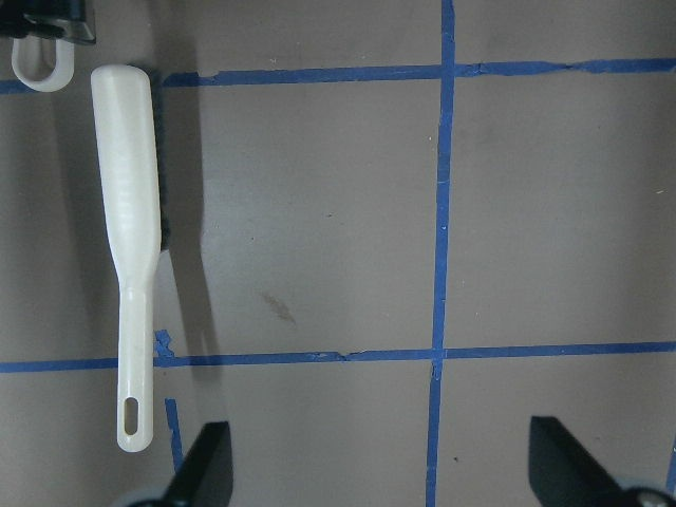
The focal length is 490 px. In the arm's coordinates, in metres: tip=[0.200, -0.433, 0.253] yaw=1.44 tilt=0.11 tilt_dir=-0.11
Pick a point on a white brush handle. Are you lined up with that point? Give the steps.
White brush handle: at (120, 87)
Spot straight below the gripper: (353, 254)
Gap right in the image ≈ -0.154 m
Gap up in the image ≈ 0.131 m
Image right, in the arm's axes = (cos(yaw), sin(yaw)) = (cos(1.44), sin(1.44)) = (0.130, 0.991)
Image up, in the arm's axes = (-sin(yaw), cos(yaw)) = (-0.991, 0.130)
Move = gap right × image right + gap up × image up = -0.154 × (0.130, 0.991) + 0.131 × (-0.991, 0.130) = (-0.150, -0.136) m
New position = tip + move = (0.200, -0.433) + (-0.150, -0.136) = (0.050, -0.569) m
Length of the move = √((-0.150)² + (-0.136)²) = 0.202 m
Lined up (within 0.02 m)? 0.202 ≥ 0.02, so no
